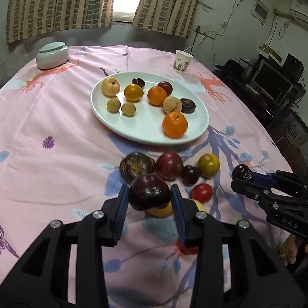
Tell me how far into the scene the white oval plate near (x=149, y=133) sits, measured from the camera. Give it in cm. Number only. 25.9
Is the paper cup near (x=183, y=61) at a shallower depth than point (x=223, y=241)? No
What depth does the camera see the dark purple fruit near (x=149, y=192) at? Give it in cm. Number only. 11.3
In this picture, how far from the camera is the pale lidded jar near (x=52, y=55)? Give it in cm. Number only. 32.5
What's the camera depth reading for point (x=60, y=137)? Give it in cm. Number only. 21.1
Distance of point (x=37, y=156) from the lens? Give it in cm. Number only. 18.0
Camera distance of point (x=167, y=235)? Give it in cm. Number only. 16.4
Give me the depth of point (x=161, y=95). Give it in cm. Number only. 29.4
